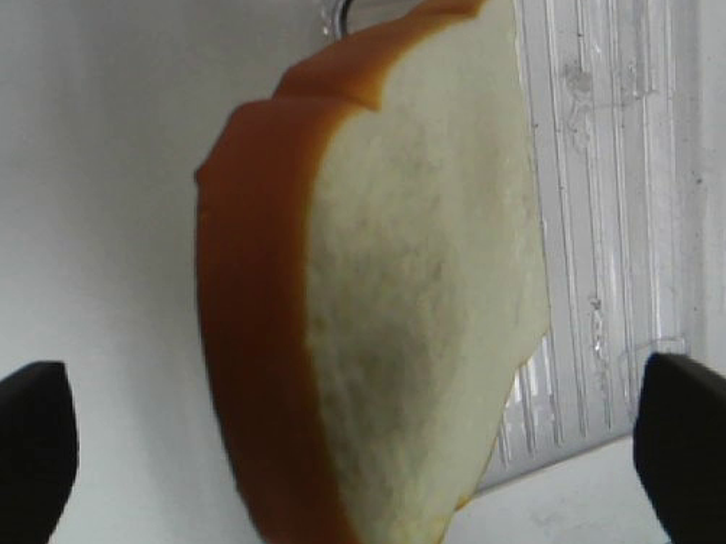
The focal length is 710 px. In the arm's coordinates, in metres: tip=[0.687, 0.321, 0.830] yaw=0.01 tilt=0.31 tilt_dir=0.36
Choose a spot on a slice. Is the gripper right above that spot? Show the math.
Slice: at (373, 295)
Where the gripper would land: (355, 407)
Offset right in the picture: about 0.002 m
Offset up in the picture: about 0.021 m
Picture right, in the arm's axes = (cos(yaw), sin(yaw)) = (cos(0.01), sin(0.01)) = (1.000, 0.010)
Picture up, in the arm's axes = (-sin(yaw), cos(yaw)) = (-0.010, 1.000)
Move = offset right * picture right + offset up * picture up = 0.002 * (1.000, 0.010) + 0.021 * (-0.010, 1.000) = (0.002, 0.021) m
Goal = tip + move = (0.687, 0.321) + (0.002, 0.021) = (0.689, 0.342) m
Distance to move = sqrt(0.002^2 + 0.021^2) = 0.021 m
Lined up (within 0.02 m)? 0.021 >= 0.02, so no
